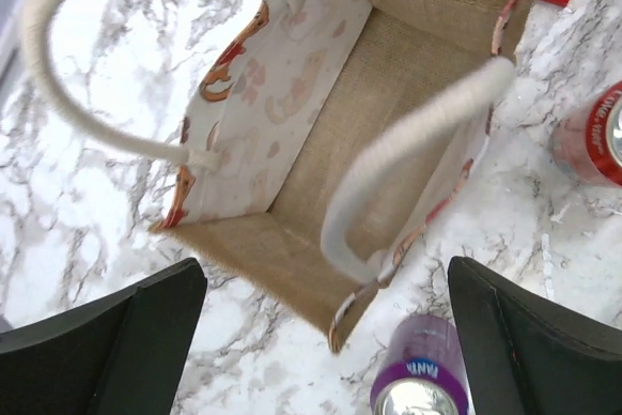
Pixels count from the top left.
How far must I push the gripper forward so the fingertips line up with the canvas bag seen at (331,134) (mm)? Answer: 215
